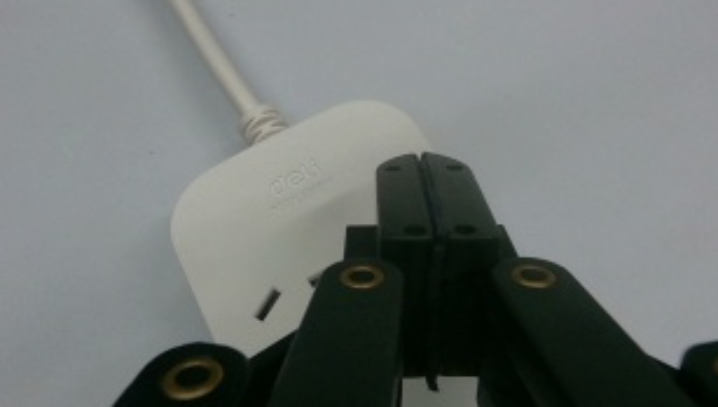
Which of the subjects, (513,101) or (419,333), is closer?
(419,333)

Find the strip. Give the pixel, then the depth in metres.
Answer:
[263,223], 0.126 metres

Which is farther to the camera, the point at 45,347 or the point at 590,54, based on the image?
the point at 590,54

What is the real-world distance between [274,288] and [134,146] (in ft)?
0.29

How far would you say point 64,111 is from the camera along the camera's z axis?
0.18m

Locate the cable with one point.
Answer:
[199, 36]

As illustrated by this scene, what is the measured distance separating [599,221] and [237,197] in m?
0.11

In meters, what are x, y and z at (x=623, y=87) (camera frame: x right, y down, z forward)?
(0.090, -0.039, 0.170)

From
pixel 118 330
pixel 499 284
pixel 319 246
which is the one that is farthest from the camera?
pixel 118 330

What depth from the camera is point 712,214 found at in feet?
0.49

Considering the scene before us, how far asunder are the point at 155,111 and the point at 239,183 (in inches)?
2.79

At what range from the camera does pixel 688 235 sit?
146 mm

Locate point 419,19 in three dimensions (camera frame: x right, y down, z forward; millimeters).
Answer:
(23, -68, 189)

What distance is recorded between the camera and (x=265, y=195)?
0.13m

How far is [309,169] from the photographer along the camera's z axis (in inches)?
5.18

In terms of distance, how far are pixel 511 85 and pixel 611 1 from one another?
0.06m

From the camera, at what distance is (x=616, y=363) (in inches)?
2.15

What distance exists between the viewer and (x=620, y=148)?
16.0cm

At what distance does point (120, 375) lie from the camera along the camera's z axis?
145 mm
